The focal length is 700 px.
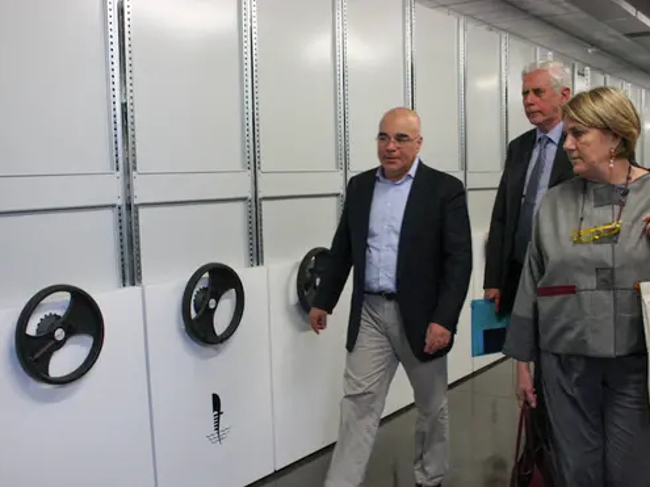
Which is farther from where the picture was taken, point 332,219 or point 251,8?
point 332,219

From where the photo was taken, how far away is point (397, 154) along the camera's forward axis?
290 cm

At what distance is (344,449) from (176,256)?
44.0 inches

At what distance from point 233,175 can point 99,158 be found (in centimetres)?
71

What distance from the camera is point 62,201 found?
2.65 m

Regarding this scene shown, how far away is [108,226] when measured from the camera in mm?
2842

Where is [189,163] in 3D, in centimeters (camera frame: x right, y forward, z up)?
(-61, 314, 36)

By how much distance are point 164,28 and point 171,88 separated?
0.25 meters

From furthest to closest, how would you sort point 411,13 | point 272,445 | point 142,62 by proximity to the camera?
point 411,13 > point 272,445 > point 142,62

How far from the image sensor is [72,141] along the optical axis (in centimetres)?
270

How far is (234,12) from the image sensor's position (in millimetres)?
3286

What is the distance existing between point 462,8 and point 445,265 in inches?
162

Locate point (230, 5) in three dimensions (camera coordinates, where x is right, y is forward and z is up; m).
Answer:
(-0.44, 3.26, 1.11)

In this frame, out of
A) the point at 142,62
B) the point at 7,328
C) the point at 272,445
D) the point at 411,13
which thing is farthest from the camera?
the point at 411,13

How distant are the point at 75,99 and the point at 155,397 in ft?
4.09

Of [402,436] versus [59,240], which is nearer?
[59,240]

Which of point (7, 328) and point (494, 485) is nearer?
point (7, 328)

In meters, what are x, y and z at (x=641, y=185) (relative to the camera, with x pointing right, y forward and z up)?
(0.88, 1.92, 0.16)

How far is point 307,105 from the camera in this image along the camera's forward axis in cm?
376

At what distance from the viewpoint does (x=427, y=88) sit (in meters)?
4.72

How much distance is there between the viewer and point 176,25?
3.02 metres

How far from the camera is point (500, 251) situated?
9.27ft

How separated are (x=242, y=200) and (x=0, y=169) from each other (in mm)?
1201
